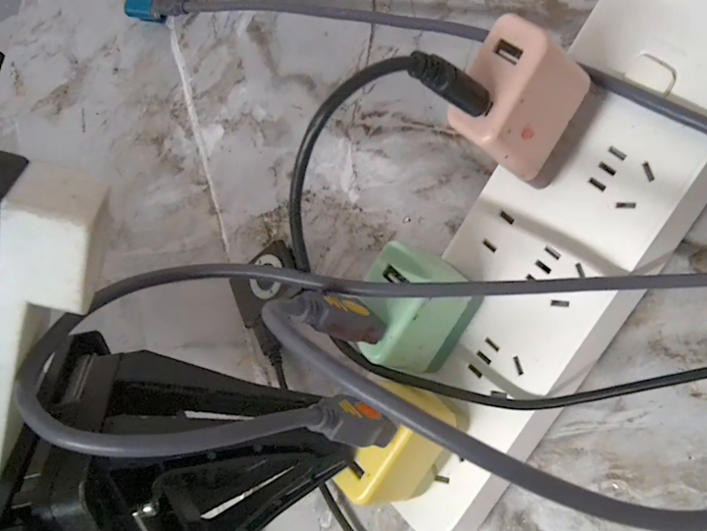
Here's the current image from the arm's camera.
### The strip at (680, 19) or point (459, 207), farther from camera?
Point (459, 207).

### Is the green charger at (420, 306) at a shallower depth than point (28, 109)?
Yep.

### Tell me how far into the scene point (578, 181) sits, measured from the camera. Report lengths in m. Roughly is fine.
0.25 meters.

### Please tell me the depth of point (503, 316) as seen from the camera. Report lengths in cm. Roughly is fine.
25 centimeters.

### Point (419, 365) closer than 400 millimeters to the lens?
Yep.

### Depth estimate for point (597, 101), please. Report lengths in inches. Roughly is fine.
10 inches.

